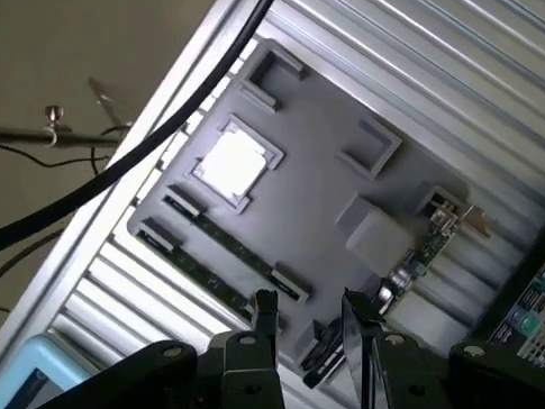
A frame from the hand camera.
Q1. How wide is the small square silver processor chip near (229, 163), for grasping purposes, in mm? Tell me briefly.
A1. roughly 43 millimeters

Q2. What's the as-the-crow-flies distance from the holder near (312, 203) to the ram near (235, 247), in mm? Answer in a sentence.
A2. The distance is about 74 millimeters.

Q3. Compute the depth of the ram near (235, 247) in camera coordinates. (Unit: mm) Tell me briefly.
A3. Roughly 364 millimeters.

